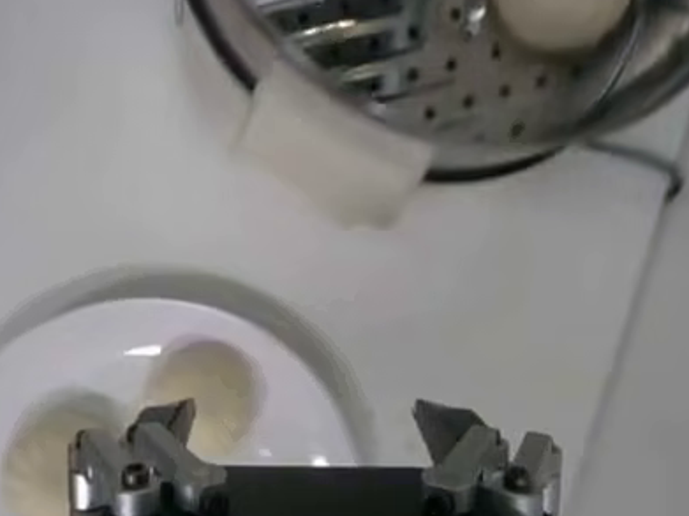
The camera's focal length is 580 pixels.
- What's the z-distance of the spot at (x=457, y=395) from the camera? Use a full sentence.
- Seen from the camera, the spot at (x=457, y=395) lies at a depth of 17.6 inches.
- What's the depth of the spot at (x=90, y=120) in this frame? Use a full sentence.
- The range from the camera to the spot at (x=90, y=120) is 15.7 inches.
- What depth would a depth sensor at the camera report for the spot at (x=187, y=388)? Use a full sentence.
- From the viewpoint of this photo, the spot at (x=187, y=388) is 15.5 inches away.
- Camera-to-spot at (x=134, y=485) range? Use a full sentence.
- The range from the camera to the spot at (x=134, y=485) is 5.4 inches.
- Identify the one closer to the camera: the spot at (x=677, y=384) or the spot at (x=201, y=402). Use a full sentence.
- The nearer to the camera, of the spot at (x=677, y=384) and the spot at (x=201, y=402), is the spot at (x=201, y=402).
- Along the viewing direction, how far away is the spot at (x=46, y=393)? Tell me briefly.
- The depth of the spot at (x=46, y=393) is 14.4 inches.
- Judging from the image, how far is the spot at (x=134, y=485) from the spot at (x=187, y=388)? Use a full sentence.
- The distance of the spot at (x=134, y=485) from the spot at (x=187, y=388) is about 10.4 inches.
